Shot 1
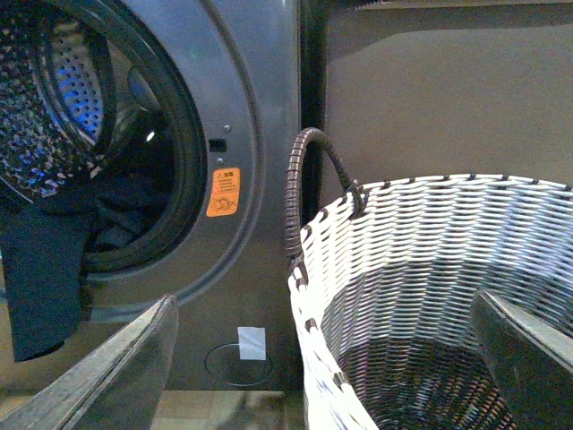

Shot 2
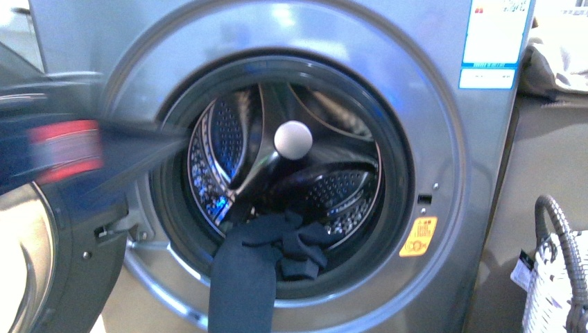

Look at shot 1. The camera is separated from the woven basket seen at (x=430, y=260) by 0.46 m.
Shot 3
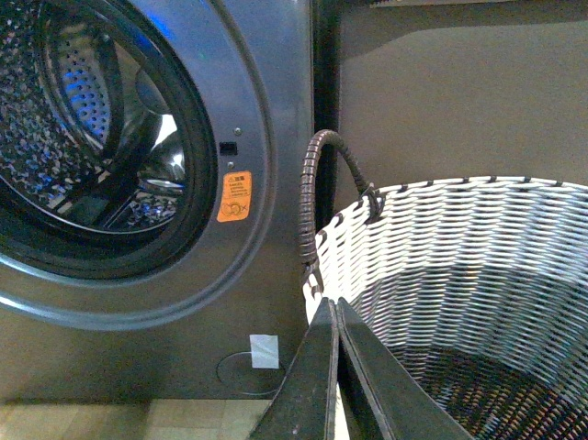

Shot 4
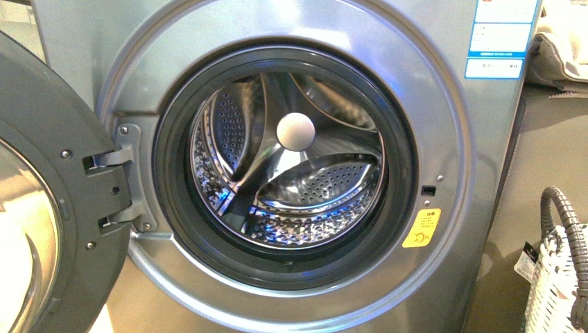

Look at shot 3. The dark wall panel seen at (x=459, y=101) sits 0.37 m from the camera.
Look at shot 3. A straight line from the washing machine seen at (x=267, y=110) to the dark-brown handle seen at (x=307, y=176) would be 0.13 m long.
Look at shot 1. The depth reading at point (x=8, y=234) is 0.49 m.
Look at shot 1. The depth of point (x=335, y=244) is 0.36 m.
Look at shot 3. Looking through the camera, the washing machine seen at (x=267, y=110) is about 0.36 m away.
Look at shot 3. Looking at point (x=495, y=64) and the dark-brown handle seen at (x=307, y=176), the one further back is point (x=495, y=64).
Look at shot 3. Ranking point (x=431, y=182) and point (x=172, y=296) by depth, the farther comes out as point (x=172, y=296).
